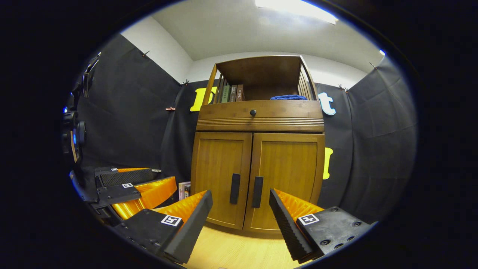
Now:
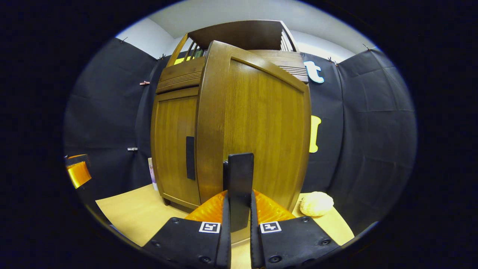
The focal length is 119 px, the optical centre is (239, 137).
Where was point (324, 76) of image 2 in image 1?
[335, 107]
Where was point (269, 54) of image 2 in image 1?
[296, 105]
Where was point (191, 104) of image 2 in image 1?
[234, 147]
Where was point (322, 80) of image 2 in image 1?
[333, 111]
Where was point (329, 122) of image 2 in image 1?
[340, 151]
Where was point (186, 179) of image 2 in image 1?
[225, 205]
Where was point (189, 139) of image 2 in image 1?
[235, 176]
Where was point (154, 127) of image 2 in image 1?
[196, 161]
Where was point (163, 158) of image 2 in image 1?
[203, 186]
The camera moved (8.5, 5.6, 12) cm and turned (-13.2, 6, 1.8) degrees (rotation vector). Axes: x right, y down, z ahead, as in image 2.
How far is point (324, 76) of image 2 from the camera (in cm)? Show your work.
Match in image 1: (335, 107)
Lens distortion: too large to triangulate
Depth ≈ 74.0 cm
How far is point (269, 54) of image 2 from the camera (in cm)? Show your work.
Match in image 1: (296, 105)
Lens distortion: too large to triangulate
Depth ≈ 29.5 cm
